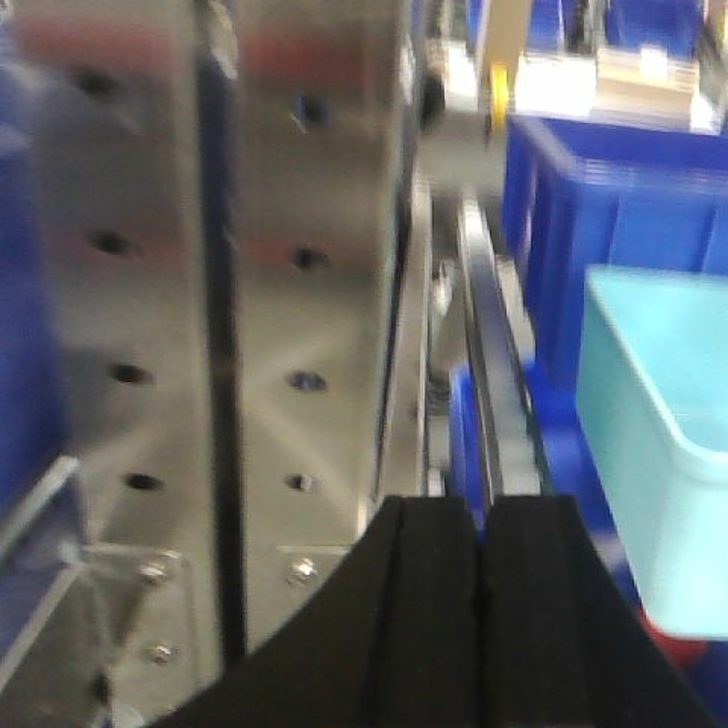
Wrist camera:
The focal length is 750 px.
What's the sideways correction so the jaws line up with the blue bin near 622,196? Roughly is fine.
Answer:
right: 108 millimetres
How far ahead along the tool axis is the blue bin near 622,196 from the TCP? Roughly is fine.
Answer:
383 millimetres
